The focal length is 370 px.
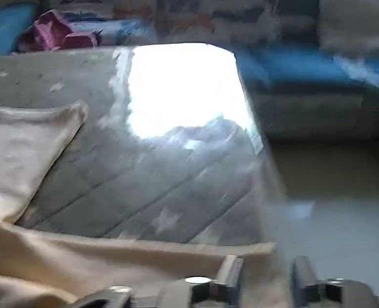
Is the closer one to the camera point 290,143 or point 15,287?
point 15,287

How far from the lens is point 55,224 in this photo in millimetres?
296

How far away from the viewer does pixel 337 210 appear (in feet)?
4.220

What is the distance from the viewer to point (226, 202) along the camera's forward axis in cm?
32.1

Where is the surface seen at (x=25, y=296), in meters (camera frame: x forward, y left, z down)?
(0.210, 0.112, 0.089)

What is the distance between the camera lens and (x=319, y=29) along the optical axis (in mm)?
1877

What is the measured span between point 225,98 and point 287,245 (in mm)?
262

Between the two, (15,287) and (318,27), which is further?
(318,27)

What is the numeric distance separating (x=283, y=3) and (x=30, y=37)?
4.392 feet

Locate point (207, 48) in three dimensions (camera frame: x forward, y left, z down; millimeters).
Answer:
(671, -29, -198)

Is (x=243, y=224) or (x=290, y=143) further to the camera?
(x=290, y=143)

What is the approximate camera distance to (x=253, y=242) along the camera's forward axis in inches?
11.09

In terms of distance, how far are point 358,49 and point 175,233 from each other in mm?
1840

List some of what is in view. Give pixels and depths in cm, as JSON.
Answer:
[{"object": "sleeve cuff", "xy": [256, 307], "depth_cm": 20.4}]

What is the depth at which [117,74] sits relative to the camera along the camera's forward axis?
55.7cm

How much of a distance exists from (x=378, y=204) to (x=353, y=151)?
380 mm

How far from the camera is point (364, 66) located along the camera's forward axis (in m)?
1.636

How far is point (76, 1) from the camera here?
1.709m
